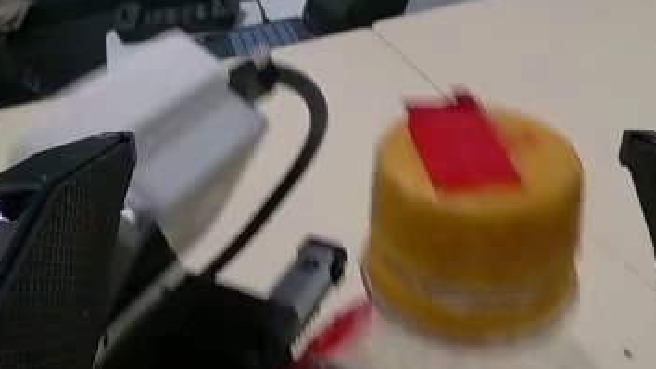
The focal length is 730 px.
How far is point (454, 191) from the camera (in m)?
0.090
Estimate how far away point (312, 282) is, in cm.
18.0
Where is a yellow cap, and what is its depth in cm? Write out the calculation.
Position in the image: (471, 260)
Endpoints: (374, 209), (578, 233)
Span in pixels = sqrt((578 - 374)**2 + (233 - 209)**2) = 205 px
True span ~ 2.6 cm
Distance = focal length * true span / span in pixels = 730 * 2.6 / 205 = 9.3 cm
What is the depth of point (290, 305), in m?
0.169
